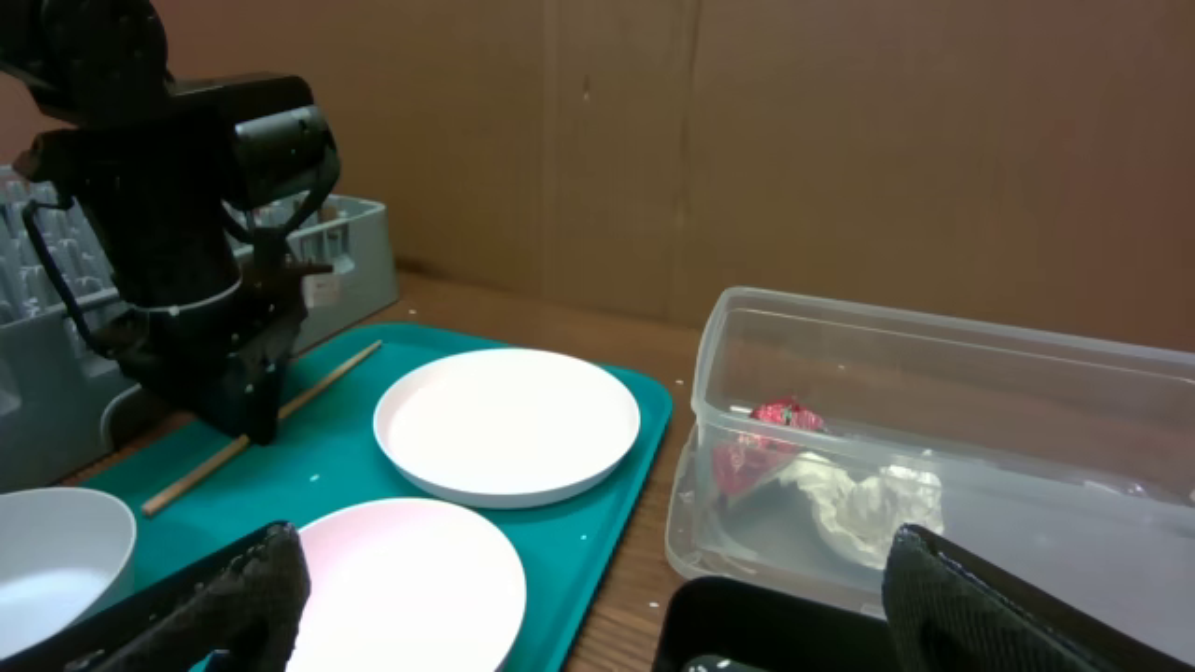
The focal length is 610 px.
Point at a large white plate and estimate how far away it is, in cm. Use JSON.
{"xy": [505, 422], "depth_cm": 44.4}
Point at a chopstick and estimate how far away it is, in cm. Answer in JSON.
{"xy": [234, 448], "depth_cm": 40.3}
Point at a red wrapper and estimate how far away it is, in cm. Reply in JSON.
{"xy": [749, 458], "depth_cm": 30.2}
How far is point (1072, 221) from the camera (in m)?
0.486
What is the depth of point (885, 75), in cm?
49.3
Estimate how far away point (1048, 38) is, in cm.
44.8
